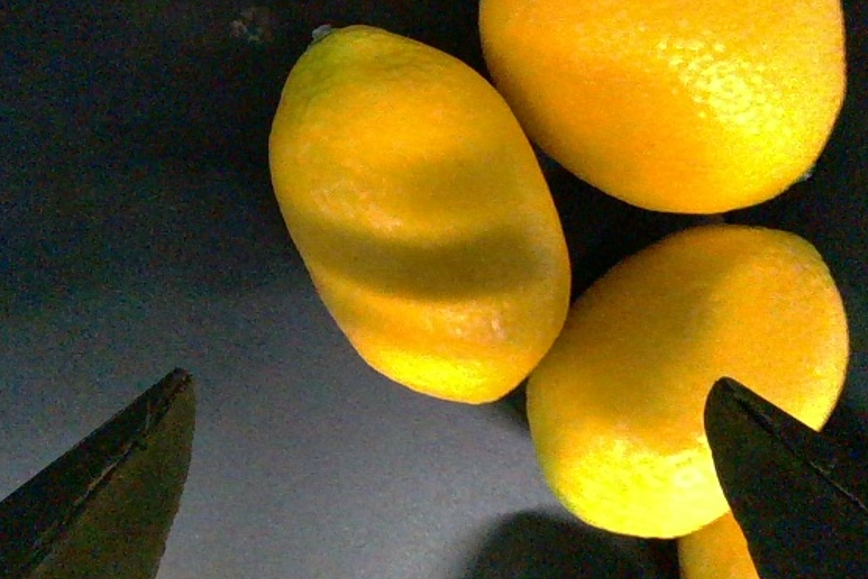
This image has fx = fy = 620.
gripper to the lemon move?? left right up down fwd back
I need it in centimeters.
0 centimetres left, 2 centimetres up and 3 centimetres forward in the gripper frame.
